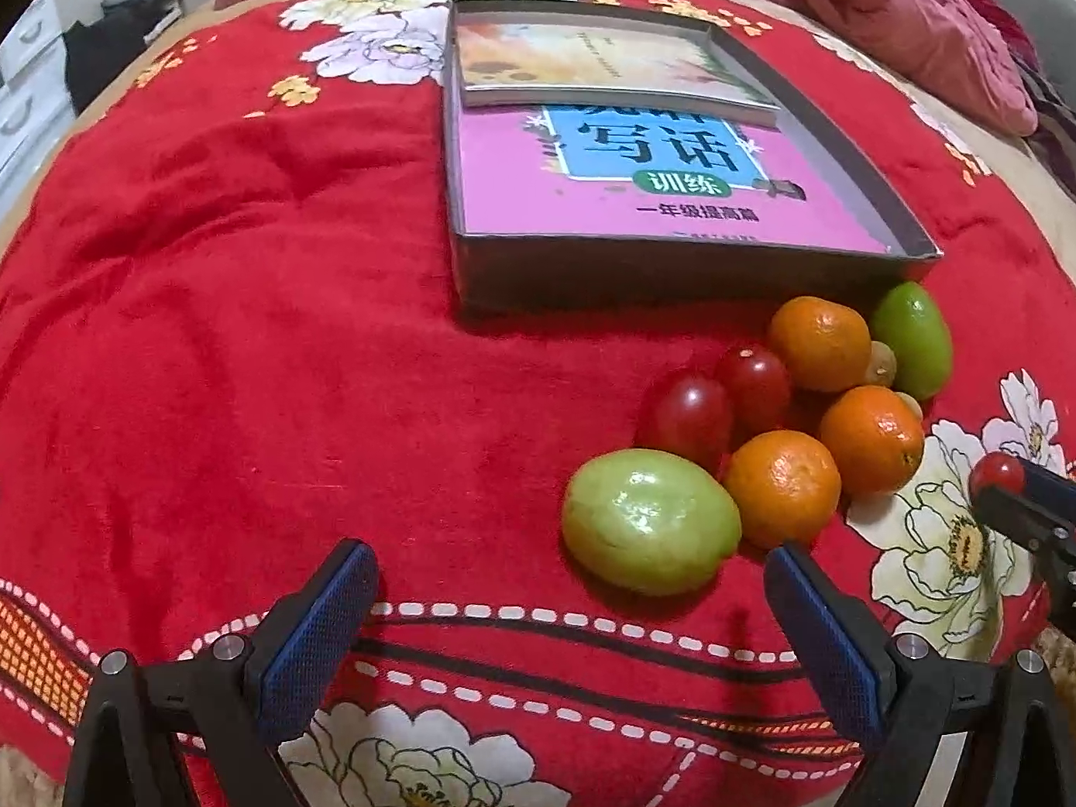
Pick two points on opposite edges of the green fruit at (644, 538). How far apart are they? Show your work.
Actual span ≈ 3.7 cm
Edge pixels: (628, 588), (673, 455)
Apparent span = √((673 − 628)² + (588 − 455)²) = 140 px
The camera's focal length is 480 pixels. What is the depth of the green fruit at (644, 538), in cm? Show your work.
Depth = focal length × actual span ÷ apparent span = 480 × 3.7 ÷ 140 = 12.7 cm
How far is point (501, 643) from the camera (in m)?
0.115
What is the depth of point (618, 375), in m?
0.157
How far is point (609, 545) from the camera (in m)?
0.116
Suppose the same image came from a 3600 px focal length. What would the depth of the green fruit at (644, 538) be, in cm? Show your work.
Depth = focal length × actual span ÷ apparent span = 3600 × 3.7 ÷ 140 = 95.1 cm
